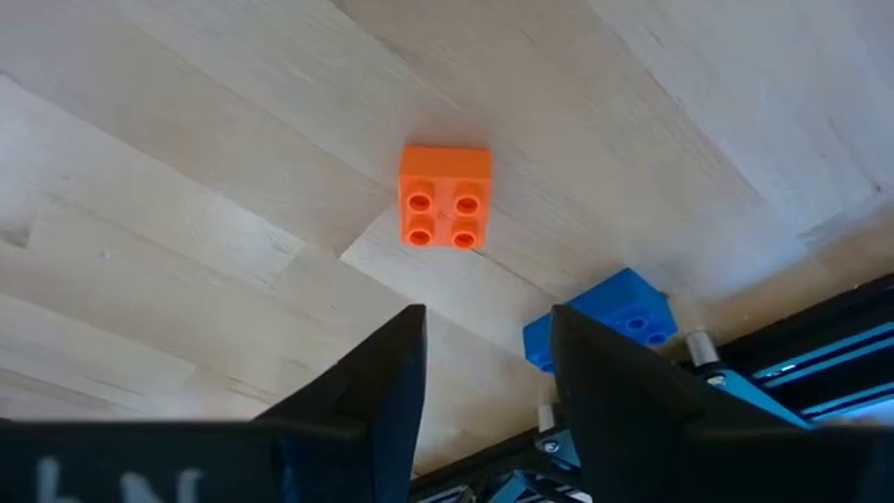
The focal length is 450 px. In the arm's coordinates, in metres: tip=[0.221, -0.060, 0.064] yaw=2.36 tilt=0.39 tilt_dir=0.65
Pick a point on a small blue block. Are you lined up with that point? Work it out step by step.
Small blue block: pixel (622, 302)
Going straight down, the gripper lands at: (491, 173)
Error right in the picture ≈ 0.061 m
Error up in the picture ≈ -0.066 m
Picture right, in the arm's axes = (cos(yaw), sin(yaw)) = (cos(2.36), sin(2.36)) = (-0.710, 0.704)
Picture up, in the arm's axes = (-sin(yaw), cos(yaw)) = (-0.704, -0.710)
Move = error right × picture right + error up × picture up = 0.061 × (-0.710, 0.704) + (-0.066) × (-0.704, -0.710) = (0.003, 0.090) m
Goal = tip + move = (0.221, -0.060) + (0.003, 0.090) = (0.224, 0.030) m
Length of the move = √(0.003² + 0.090²) = 0.090 m
Lined up (within 0.02 m)? 0.090 ≥ 0.02, so no
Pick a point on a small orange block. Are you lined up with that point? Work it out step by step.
Small orange block: pixel (444, 173)
Going straight down, the gripper lands at: (491, 173)
Error right in the picture ≈ -0.017 m
Error up in the picture ≈ 0.001 m
Picture right, in the arm's axes = (cos(yaw), sin(yaw)) = (cos(2.36), sin(2.36)) = (-0.710, 0.704)
Picture up, in the arm's axes = (-sin(yaw), cos(yaw)) = (-0.704, -0.710)
Move = error right × picture right + error up × picture up = -0.017 × (-0.710, 0.704) + 0.001 × (-0.704, -0.710) = (0.011, -0.013) m
Goal = tip + move = (0.221, -0.060) + (0.011, -0.013) = (0.232, -0.073) m
Length of the move = √(0.011² + (-0.013)²) = 0.017 m
Lined up (within 0.02 m)? 0.017 < 0.02, so yes
